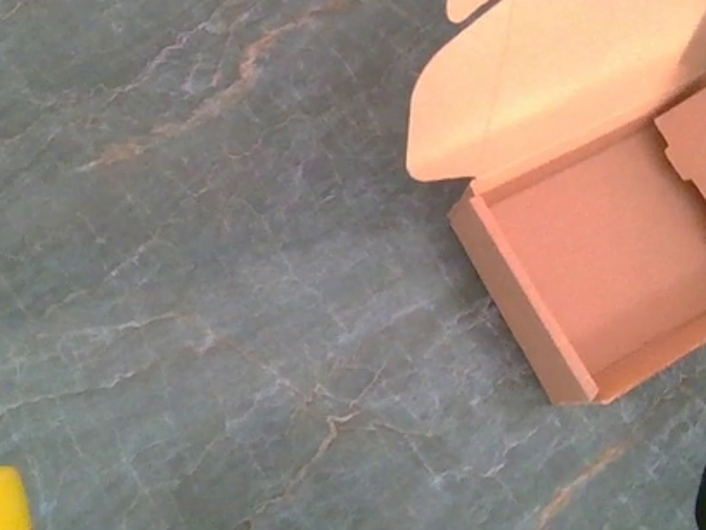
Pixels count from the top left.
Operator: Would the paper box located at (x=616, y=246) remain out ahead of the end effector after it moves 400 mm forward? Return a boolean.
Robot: false
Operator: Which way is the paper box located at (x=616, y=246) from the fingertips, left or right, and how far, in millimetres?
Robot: 130 mm to the right, approximately.
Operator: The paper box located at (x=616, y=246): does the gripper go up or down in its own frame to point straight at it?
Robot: Move down.
